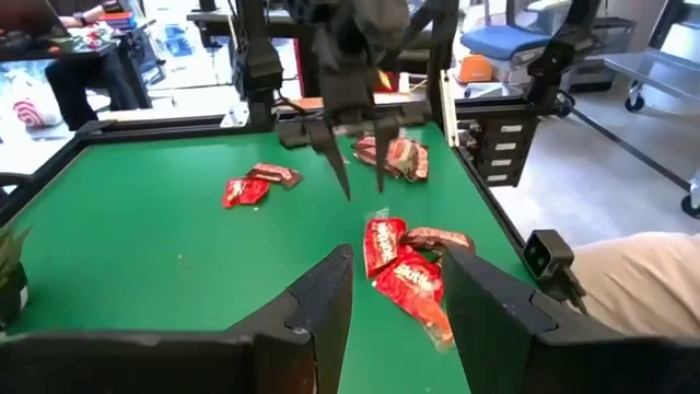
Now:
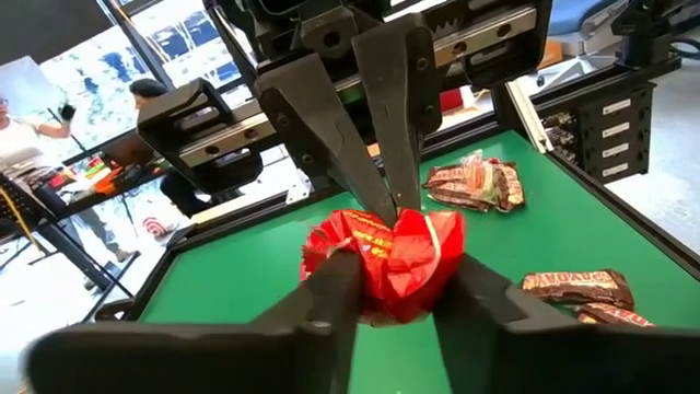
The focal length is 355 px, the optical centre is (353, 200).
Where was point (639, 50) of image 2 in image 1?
[538, 92]
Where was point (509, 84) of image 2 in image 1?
[442, 83]
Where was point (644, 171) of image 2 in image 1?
[515, 185]
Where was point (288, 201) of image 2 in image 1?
[222, 125]
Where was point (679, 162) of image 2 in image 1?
[543, 192]
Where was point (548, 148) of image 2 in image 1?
[455, 144]
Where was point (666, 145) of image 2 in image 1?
[539, 177]
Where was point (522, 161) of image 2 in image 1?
[433, 147]
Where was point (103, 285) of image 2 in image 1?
out of view
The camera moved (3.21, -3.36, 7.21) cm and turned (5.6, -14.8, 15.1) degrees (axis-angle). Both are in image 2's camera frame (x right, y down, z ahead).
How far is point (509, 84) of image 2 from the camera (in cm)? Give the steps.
Same point in image 1: (442, 83)
Lens distortion: small
With the camera's turn undone = (442, 83) rotated by (-5.6, 14.8, -15.1) degrees = (510, 79)
Disparity in y = 79 - 84 = -5 px, too small to triangulate
Depth ≈ 56.8 cm
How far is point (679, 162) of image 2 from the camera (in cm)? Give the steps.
Same point in image 1: (543, 192)
Lens distortion: small
With the camera's turn undone = (543, 192) rotated by (-5.6, 14.8, -15.1) degrees = (675, 156)
Disparity in y = 156 - 162 = -6 px, too small to triangulate
Depth ≈ 153.4 cm
